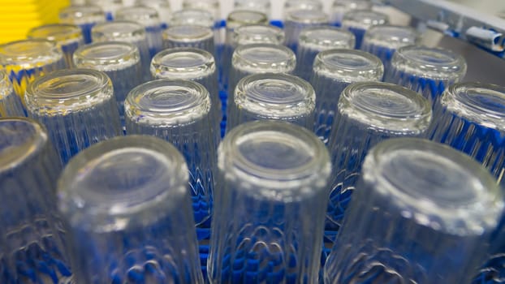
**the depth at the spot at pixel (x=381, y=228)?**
22.9 cm

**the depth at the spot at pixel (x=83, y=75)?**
30.3 cm

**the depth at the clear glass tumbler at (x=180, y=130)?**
27.2 cm

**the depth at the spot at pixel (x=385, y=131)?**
26.0 cm

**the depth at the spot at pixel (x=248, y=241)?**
24.7 cm

